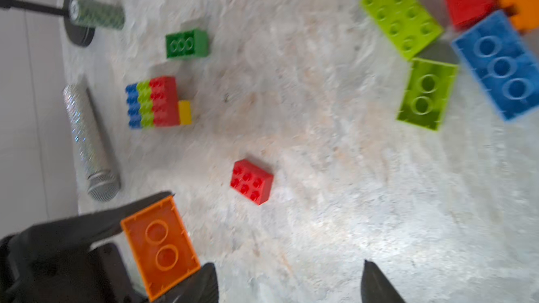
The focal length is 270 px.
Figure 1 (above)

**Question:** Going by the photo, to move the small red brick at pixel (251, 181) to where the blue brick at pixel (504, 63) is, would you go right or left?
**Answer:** right

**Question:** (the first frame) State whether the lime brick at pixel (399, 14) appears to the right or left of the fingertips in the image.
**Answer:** right

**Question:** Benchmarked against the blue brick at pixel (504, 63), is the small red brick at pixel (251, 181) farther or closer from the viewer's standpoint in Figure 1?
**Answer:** farther

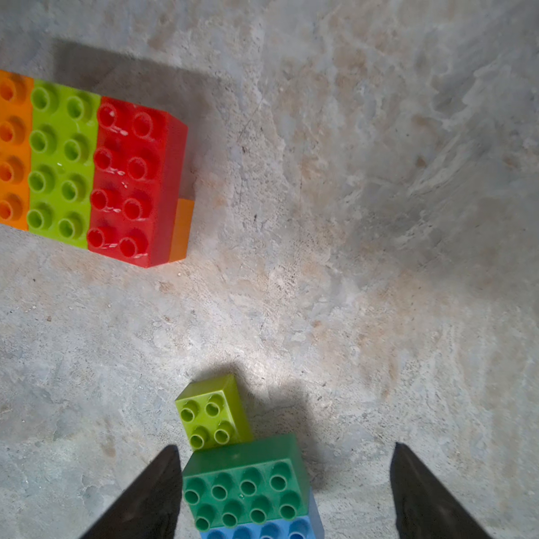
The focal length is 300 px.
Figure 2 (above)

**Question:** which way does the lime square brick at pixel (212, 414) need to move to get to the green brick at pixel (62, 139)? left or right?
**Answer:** left

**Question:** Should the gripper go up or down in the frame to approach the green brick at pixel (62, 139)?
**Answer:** up

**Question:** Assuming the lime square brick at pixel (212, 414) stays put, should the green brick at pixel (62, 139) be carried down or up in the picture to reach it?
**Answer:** down

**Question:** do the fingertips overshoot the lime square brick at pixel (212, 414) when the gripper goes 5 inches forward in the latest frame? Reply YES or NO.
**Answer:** YES

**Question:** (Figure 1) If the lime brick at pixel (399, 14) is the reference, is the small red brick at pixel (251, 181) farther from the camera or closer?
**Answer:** farther

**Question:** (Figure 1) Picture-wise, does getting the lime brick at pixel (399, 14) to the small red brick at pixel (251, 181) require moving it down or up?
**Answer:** down

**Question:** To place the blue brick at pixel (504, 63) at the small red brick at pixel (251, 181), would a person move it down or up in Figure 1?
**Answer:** down

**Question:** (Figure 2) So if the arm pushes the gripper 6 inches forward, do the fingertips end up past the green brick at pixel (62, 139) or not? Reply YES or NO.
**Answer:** YES

